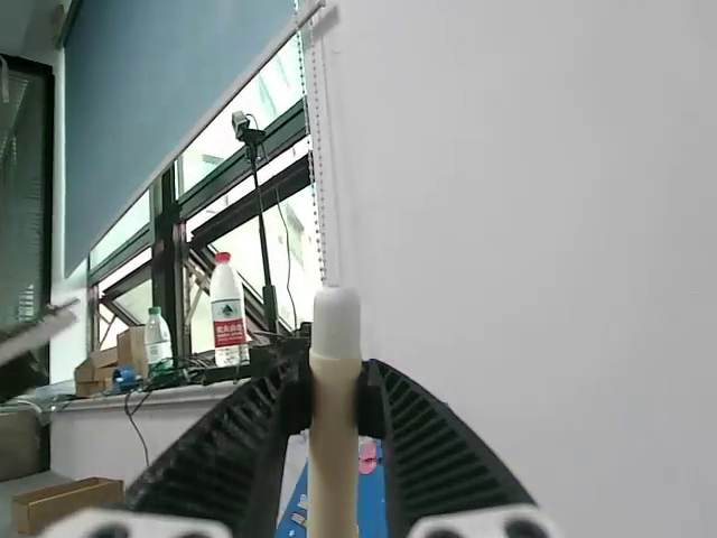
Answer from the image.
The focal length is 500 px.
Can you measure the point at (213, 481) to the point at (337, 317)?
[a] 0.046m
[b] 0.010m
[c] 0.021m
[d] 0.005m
a
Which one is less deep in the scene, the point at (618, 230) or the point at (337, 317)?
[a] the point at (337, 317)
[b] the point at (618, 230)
a
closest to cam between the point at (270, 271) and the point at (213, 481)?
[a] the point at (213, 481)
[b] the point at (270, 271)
a
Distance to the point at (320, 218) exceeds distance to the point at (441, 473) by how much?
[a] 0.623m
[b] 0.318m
a
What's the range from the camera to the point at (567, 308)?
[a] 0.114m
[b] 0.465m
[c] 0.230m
b
